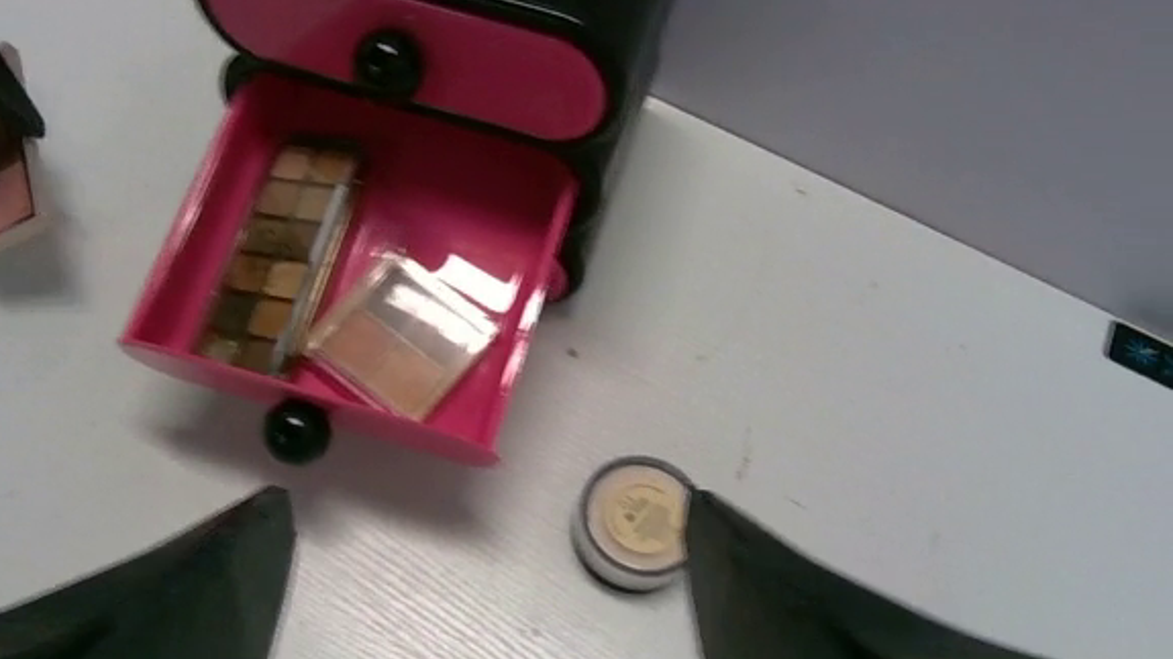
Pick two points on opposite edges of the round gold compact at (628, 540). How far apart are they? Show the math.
True size ≈ 6.4 cm
Endpoints: (625, 590), (634, 457)
Size in pixels = √((634 − 625)² + (590 − 457)²) = 133 px
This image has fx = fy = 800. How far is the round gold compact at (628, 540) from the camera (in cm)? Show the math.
Depth = focal length × true size ÷ size in pixels = 800 × 6.4 ÷ 133 = 38.5 cm
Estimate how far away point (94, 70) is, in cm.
52.7
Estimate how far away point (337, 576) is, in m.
0.381
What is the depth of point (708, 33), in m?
0.501
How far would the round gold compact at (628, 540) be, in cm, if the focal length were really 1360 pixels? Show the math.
Depth = focal length × true size ÷ size in pixels = 1360 × 6.4 ÷ 133 = 65.4 cm
